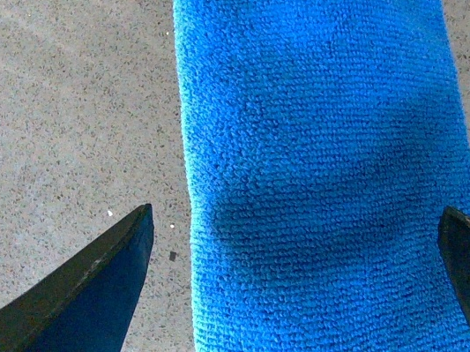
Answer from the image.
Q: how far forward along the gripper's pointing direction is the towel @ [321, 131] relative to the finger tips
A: Roughly 1.8 centimetres.
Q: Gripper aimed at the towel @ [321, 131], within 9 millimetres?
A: no
